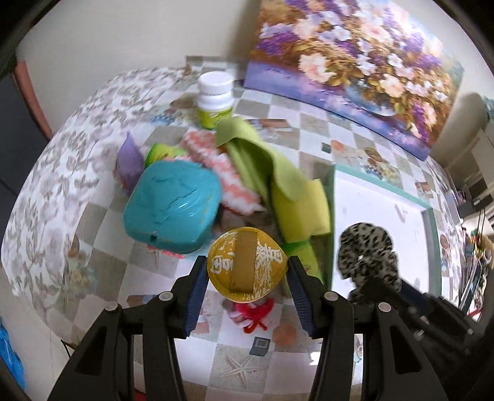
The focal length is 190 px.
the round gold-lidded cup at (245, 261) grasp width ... 2.0 inches.
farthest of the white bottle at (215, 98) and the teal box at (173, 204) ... The white bottle.
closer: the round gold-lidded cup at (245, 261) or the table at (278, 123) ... The round gold-lidded cup.
